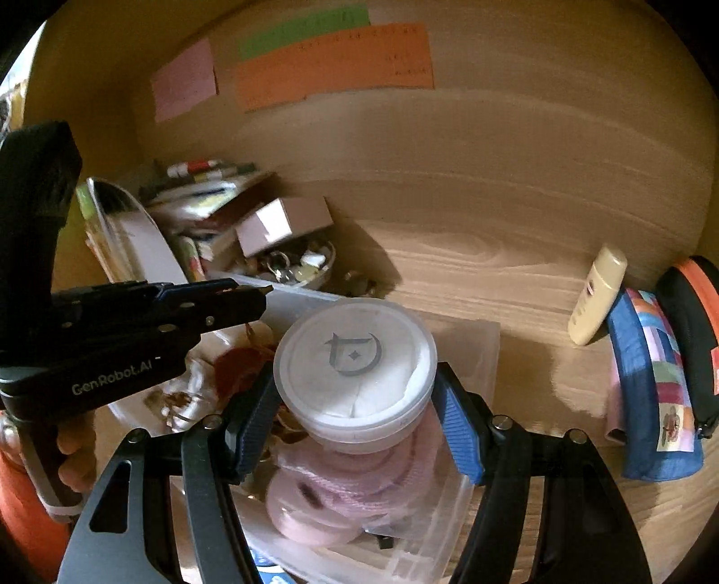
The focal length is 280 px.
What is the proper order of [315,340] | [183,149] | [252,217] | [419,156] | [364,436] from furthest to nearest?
[183,149]
[252,217]
[419,156]
[315,340]
[364,436]

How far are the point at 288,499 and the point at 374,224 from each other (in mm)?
248

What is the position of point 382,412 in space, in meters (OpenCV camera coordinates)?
(0.009, 0.037, 0.085)

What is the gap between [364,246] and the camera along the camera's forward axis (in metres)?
0.296

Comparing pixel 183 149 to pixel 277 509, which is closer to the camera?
pixel 277 509

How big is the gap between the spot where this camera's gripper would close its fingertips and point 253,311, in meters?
0.064

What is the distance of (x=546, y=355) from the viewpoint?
0.209 metres

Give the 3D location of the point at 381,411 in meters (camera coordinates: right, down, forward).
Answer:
(0.008, 0.037, 0.085)

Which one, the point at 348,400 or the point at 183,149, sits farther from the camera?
the point at 183,149

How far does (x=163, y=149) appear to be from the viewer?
30.1cm

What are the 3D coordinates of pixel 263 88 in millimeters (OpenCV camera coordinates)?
(-94, -215, 212)

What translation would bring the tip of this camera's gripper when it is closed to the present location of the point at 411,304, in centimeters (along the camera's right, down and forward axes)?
(5.8, -3.0, 16.0)

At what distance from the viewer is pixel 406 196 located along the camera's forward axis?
244 mm

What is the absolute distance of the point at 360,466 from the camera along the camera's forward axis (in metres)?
0.107

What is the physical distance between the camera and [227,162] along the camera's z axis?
280 mm

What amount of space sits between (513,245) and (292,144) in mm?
240

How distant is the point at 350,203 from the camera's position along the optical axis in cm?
27.1

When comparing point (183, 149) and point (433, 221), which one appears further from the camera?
point (183, 149)

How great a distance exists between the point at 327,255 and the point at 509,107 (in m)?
0.215

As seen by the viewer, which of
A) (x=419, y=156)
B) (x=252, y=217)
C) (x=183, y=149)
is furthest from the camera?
(x=183, y=149)

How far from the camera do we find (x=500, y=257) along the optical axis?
24.2 cm

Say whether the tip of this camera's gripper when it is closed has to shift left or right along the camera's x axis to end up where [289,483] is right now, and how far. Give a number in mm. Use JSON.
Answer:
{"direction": "left", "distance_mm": 36}

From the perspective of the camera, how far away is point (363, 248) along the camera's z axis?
0.977 ft

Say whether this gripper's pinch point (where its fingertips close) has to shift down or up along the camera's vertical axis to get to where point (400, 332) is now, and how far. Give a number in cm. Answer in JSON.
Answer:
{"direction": "up", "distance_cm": 2.3}

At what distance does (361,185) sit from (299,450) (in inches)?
9.04

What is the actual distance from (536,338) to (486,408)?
0.194 metres

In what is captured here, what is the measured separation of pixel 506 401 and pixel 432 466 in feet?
0.368
